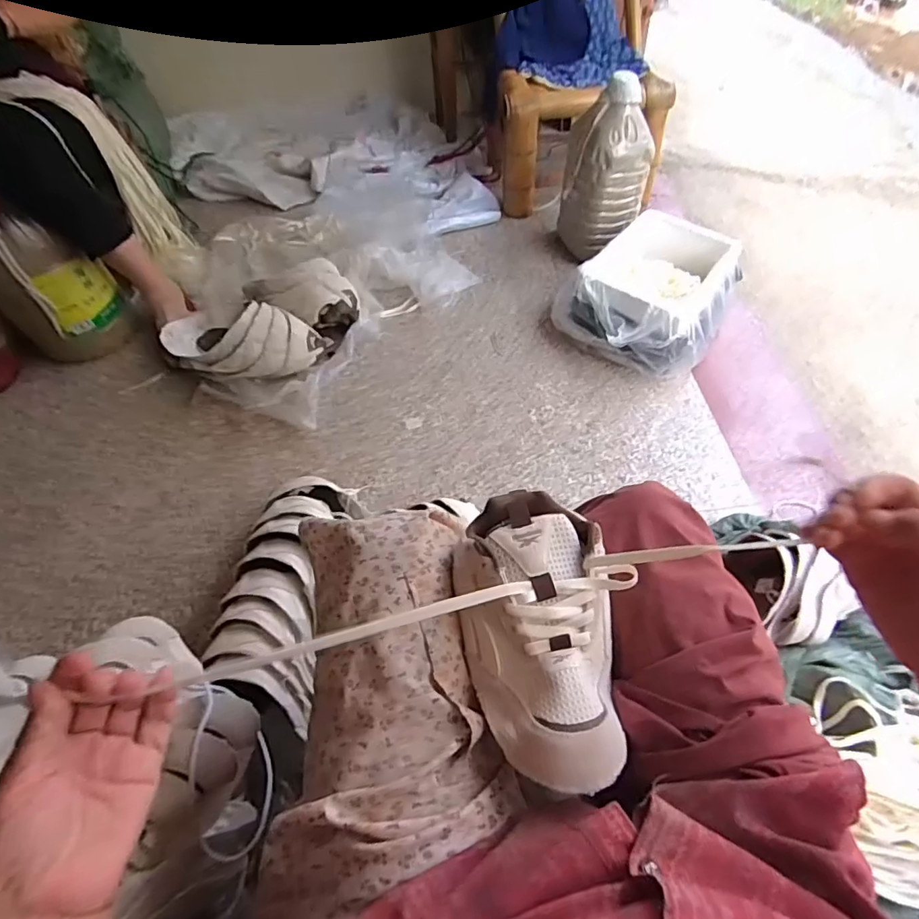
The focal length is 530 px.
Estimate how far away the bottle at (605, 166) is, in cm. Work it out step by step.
Edge pixels: (629, 71), (587, 260)
Actual span: about 47.5 cm
Span in pixels = sqrt((629 - 587)^2 + (260 - 71)^2) = 194 px
Depth = focal length * actual span / span in pixels = 530 * 47.5 / 194 = 129.8 cm
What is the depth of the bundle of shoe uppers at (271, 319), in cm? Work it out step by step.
Edge pixels: (179, 368), (351, 284)
Actual span: about 40.6 cm
Span in pixels = sqrt((351 - 179)^2 + (368 - 284)^2) = 191 px
Depth = focal length * actual span / span in pixels = 530 * 40.6 / 191 = 112.7 cm
